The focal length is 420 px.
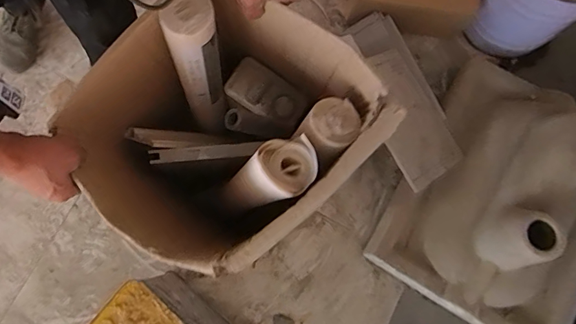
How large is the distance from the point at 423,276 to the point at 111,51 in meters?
0.793

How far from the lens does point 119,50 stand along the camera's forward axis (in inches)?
20.10

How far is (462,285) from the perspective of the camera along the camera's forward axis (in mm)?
948

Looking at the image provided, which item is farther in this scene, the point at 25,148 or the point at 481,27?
the point at 481,27

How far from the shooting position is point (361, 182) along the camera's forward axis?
1.049 metres

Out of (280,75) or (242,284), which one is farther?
(242,284)

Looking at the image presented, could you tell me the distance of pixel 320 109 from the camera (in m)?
0.538

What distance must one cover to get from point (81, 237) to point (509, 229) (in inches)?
35.98

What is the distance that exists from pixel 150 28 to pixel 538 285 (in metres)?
0.938

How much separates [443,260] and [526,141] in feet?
0.981

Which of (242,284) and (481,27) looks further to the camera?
(481,27)

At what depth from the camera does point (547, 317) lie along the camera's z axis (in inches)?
38.99

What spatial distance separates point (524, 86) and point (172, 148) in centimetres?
84.3

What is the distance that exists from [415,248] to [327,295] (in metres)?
0.223

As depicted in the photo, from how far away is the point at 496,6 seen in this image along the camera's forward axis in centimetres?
100.9

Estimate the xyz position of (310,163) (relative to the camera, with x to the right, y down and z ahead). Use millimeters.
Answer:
(25, 2, 518)

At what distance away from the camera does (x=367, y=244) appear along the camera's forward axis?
40.33 inches

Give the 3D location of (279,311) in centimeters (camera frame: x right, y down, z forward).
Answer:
(-2.4, 33.7, 97.5)

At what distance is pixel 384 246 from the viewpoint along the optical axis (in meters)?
1.009

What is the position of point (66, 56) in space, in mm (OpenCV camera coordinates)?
(-600, -286, 1057)

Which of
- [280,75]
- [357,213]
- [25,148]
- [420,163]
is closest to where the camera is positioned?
[25,148]

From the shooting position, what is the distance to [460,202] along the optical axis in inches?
37.65

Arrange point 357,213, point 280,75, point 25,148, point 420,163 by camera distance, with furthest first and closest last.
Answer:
point 357,213 → point 420,163 → point 280,75 → point 25,148
